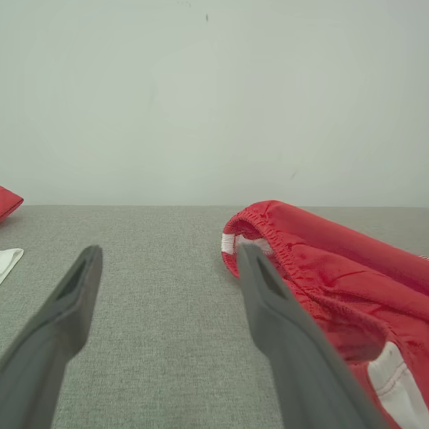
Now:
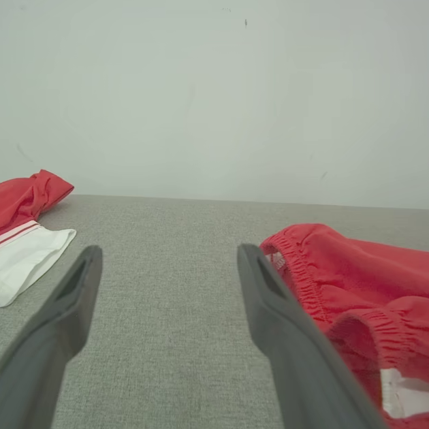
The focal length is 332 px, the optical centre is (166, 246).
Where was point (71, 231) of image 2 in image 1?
[18, 251]
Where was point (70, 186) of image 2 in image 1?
[19, 199]
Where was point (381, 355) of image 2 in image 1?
hidden
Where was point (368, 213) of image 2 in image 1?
[338, 215]
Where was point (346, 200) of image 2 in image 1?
[316, 199]
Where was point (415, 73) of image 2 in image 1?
[380, 68]
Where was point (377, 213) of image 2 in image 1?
[347, 215]
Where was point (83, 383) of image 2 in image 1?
out of view
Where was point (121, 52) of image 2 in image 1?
[75, 50]
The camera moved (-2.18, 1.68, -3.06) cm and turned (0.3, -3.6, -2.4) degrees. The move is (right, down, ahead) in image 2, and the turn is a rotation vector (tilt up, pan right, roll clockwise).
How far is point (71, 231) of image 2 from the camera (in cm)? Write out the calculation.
Same point in image 1: (18, 251)
Lens distortion: small
Without the rotation = (18, 251) rotated by (-0.3, 3.6, 2.4) degrees = (42, 247)
Disparity in x = 42 - 71 = -29 px
Pixels from centre = 42 - 166 = -124 px
Depth = (focal length * move right - pixels from centre * move ahead) / disparity = (332 * (-2.18) - (-124) * (-3.06)) / (-29) = (-723.76 - 379.44) / (-29) = -1103.2 / (-29) = 38.0 cm
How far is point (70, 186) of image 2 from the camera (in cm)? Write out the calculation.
Same point in image 1: (19, 199)
Lens distortion: small
Without the rotation = (19, 199) rotated by (-0.3, 3.6, 2.4) degrees = (45, 196)
Disparity in x = 45 - 70 = -25 px
Pixels from centre = 45 - 166 = -121 px
Depth = (focal length * move right - pixels from centre * move ahead) / disparity = (332 * (-2.18) - (-121) * (-3.06)) / (-25) = (-723.76 - 370.26) / (-25) = -1094.02 / (-25) = 43.8 cm
